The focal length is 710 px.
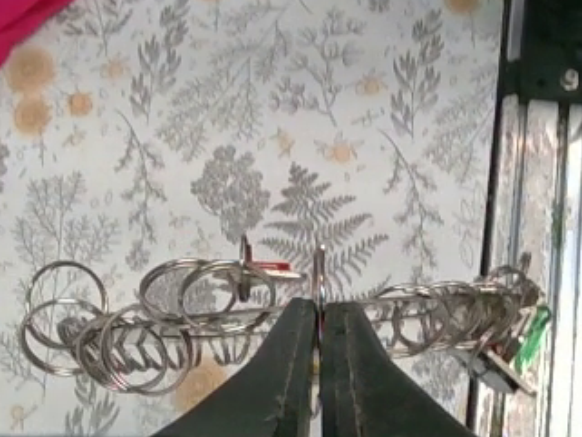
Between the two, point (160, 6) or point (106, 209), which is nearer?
point (106, 209)

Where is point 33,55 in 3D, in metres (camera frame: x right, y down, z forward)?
(-0.206, -0.131, 0.578)

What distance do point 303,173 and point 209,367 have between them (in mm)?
154

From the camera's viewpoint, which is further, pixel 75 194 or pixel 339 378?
pixel 75 194

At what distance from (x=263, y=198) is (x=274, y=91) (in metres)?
0.09

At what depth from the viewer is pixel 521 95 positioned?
20.29 inches

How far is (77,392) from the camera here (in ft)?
1.61

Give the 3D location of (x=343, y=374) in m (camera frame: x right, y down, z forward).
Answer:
(0.007, 0.022, 0.099)

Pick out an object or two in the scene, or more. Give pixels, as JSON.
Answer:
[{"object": "green tag", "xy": [532, 334]}]

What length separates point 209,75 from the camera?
55.4 centimetres

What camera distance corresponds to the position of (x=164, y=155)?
1.766ft

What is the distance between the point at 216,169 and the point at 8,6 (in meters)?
0.22

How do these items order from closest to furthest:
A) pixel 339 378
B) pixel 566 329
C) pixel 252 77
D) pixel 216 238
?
pixel 339 378
pixel 566 329
pixel 216 238
pixel 252 77

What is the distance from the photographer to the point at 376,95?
1.747 feet

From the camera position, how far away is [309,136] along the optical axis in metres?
0.53

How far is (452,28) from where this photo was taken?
54.3cm

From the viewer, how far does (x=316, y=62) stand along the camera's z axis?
546mm

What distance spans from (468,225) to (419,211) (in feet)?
0.12
